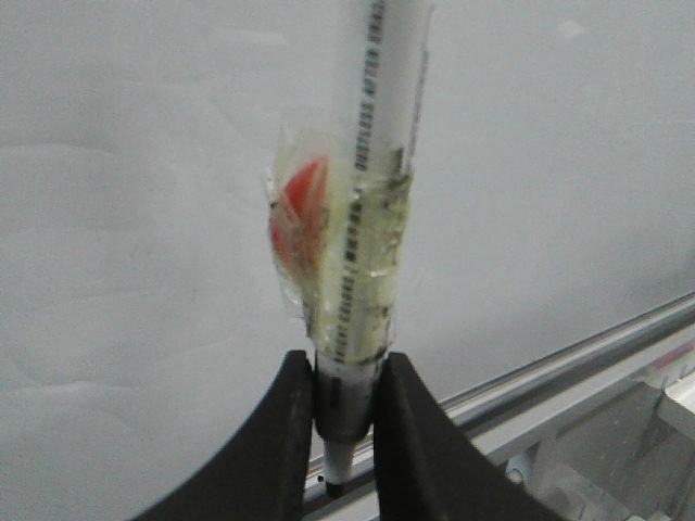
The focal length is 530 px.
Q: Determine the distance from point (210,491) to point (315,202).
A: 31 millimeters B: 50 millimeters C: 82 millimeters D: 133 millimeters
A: B
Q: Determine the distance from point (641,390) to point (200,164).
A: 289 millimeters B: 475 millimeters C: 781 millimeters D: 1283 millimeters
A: B
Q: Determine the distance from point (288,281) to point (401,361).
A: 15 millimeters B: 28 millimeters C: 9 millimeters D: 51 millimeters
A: B
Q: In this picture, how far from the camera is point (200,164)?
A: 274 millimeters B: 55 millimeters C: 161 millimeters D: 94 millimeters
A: C
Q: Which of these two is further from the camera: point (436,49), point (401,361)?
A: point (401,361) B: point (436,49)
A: B
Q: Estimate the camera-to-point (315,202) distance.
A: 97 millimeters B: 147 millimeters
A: A
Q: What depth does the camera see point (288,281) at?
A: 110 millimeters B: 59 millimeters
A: A
